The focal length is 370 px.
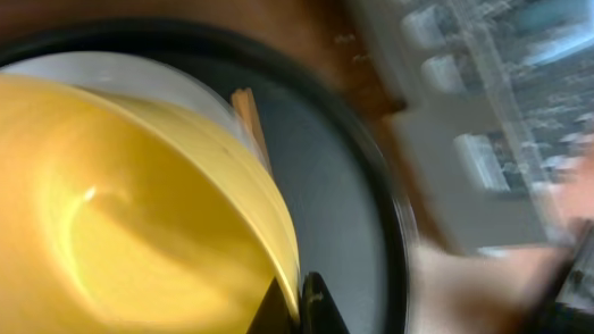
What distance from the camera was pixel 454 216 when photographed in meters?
0.362

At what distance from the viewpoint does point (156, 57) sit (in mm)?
248

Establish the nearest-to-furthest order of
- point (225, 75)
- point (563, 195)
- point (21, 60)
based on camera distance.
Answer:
point (21, 60), point (225, 75), point (563, 195)

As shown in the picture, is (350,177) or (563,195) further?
(563,195)

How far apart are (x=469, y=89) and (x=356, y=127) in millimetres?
96

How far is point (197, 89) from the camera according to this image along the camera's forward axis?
0.844ft

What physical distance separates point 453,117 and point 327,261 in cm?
16.3

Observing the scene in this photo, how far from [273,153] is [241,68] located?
0.069 metres

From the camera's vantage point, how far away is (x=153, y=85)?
239mm

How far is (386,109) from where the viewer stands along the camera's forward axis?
14.10 inches

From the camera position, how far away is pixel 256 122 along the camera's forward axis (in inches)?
11.08

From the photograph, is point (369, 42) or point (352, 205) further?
point (369, 42)

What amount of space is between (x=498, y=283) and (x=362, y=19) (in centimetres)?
32.7

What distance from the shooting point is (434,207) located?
0.375 metres

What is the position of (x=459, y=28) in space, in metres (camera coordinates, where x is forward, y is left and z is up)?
(0.279, -0.125, 0.106)

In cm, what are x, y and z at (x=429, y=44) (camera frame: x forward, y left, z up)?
(30.4, -11.1, 10.2)

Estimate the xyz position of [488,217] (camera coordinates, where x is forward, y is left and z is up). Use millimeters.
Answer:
(335, -176, -46)

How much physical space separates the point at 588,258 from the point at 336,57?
1.466 ft

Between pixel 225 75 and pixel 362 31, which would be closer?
pixel 225 75

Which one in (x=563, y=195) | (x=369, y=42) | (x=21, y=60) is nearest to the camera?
(x=21, y=60)

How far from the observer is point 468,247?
0.367 meters

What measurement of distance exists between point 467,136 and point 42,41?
31.1 centimetres

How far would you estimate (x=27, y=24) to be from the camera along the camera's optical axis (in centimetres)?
21.8
